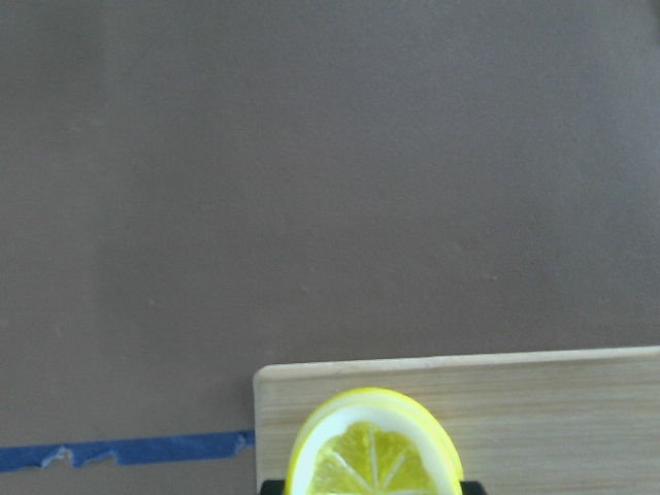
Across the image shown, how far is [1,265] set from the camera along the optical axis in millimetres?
213

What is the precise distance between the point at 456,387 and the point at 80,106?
20.3cm

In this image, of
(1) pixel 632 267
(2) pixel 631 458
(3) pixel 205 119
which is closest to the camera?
(2) pixel 631 458

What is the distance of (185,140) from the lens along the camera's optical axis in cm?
21.2

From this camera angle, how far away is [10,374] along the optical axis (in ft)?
0.675

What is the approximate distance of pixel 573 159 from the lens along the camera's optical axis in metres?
0.196

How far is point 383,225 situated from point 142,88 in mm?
126

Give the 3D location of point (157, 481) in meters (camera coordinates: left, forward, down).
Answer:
(0.071, 0.194, 0.096)

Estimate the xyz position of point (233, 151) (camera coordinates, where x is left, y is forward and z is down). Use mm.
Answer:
(43, 210, -42)

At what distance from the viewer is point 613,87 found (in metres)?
0.198

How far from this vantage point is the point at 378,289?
19.7cm

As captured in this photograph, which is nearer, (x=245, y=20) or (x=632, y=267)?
(x=632, y=267)

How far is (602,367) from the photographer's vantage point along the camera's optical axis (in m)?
0.169

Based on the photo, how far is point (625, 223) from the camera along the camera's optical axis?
0.627 feet

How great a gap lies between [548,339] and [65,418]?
20.2cm

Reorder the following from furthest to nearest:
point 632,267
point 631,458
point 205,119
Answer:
point 205,119, point 632,267, point 631,458

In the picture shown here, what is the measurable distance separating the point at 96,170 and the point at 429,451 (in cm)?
18.1

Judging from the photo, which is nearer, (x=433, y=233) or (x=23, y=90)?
(x=433, y=233)

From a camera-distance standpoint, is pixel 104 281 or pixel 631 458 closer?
pixel 631 458

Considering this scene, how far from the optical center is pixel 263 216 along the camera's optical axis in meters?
0.205

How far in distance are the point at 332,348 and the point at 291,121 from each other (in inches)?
3.91

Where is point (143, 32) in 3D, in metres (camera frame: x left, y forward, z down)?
(0.087, 0.221, -0.099)

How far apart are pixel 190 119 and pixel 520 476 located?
0.195m
